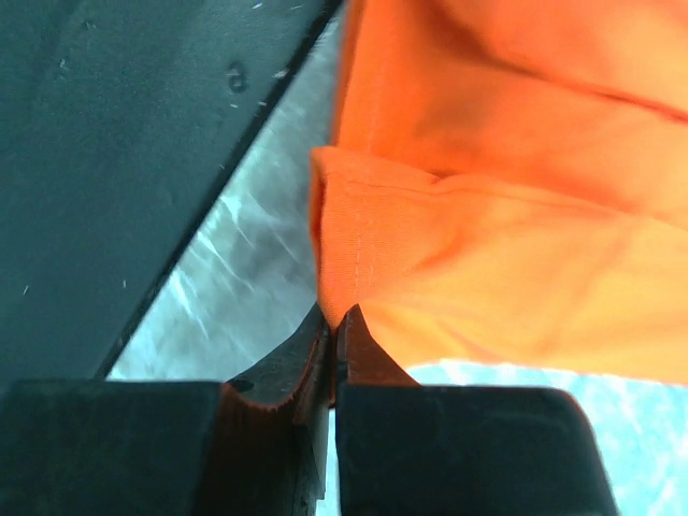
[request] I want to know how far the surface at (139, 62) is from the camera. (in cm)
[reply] 14.5 cm.
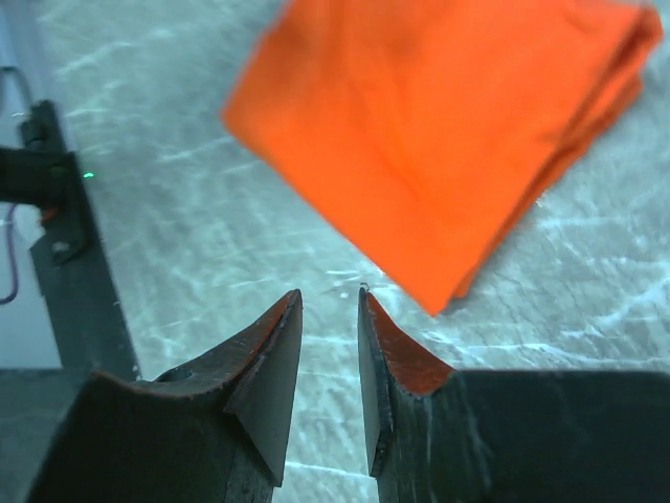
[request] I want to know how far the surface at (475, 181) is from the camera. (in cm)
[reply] 25.6 cm.
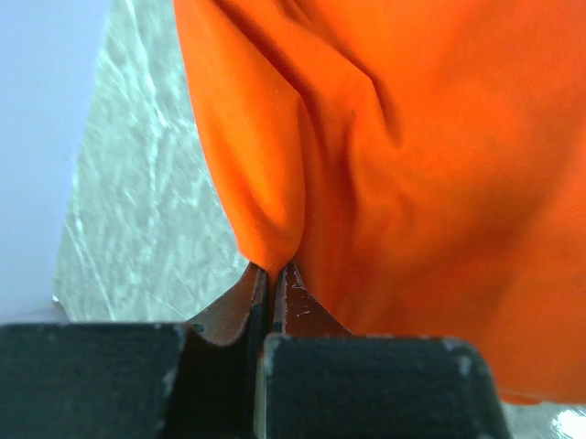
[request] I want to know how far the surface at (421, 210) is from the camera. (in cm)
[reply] 14.1 cm.
